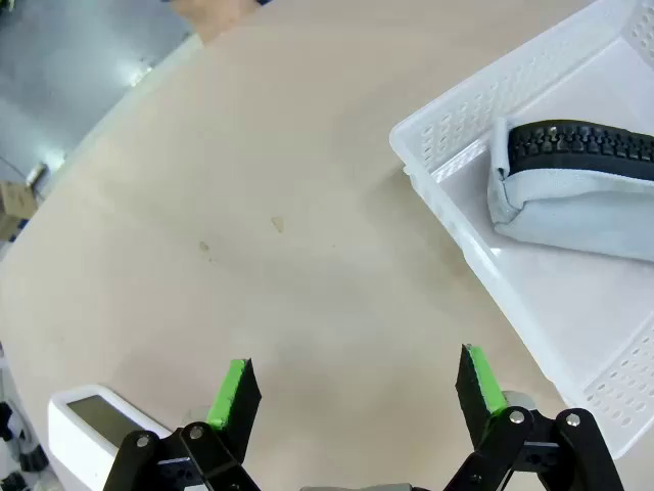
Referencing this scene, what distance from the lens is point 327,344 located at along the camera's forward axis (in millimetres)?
246

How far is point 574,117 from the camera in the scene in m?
0.23

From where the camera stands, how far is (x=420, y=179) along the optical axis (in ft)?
0.58

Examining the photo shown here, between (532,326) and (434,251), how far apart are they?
97mm

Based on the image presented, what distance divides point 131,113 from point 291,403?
0.30 meters

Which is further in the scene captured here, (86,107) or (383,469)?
(86,107)

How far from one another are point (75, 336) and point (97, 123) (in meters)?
1.72

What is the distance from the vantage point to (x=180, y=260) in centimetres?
27.5

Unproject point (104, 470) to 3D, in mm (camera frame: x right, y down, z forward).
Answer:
(-152, 150, 190)

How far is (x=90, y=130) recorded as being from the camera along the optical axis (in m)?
1.56

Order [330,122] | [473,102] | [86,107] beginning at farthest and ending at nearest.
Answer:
[86,107] > [330,122] > [473,102]

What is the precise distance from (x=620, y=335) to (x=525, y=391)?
84mm

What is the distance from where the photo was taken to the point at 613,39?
0.22 metres

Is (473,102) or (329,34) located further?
(329,34)

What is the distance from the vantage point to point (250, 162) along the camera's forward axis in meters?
0.28

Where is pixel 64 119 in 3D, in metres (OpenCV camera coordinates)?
(-1.278, -0.643, 1.408)

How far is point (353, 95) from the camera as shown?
266 mm

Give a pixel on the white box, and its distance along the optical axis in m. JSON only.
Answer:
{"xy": [98, 426], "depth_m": 0.216}
